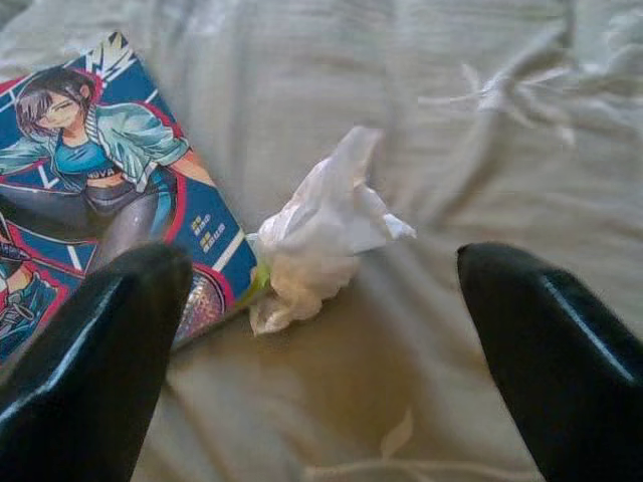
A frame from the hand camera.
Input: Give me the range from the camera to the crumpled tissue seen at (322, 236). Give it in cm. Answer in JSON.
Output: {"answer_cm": 17.2}
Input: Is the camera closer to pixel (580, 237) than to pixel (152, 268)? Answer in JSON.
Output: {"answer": false}
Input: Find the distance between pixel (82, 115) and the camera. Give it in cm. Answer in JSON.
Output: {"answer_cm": 23.7}
